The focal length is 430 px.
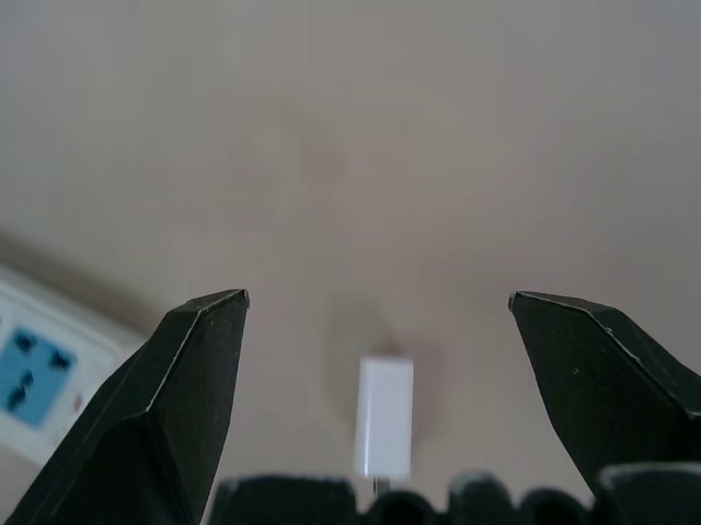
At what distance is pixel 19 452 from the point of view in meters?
0.20

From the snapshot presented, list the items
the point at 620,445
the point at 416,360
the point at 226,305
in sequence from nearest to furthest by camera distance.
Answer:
the point at 620,445, the point at 226,305, the point at 416,360

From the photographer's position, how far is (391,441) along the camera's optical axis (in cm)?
16.9

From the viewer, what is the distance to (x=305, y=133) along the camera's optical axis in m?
0.22

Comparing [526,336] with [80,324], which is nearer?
[526,336]

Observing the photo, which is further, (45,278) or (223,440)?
(45,278)

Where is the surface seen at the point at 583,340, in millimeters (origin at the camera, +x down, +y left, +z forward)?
(14, -41, 75)

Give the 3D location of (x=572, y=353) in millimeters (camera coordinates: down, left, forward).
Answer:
(17, -41, 78)

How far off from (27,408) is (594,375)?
233mm

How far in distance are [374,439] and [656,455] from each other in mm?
122

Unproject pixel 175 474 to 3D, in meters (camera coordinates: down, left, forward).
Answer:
(0.031, 0.025, 0.062)

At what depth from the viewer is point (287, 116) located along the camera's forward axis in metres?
0.22

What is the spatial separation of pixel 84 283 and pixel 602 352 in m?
0.22

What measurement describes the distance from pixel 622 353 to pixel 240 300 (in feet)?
0.24

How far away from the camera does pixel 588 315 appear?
74mm

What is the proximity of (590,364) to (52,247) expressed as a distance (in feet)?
0.76

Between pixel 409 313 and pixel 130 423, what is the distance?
6.04 inches

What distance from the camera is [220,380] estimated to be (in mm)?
83

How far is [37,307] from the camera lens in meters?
0.20

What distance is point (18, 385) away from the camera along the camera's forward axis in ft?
0.66

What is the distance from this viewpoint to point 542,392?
89 mm

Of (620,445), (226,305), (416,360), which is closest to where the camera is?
(620,445)
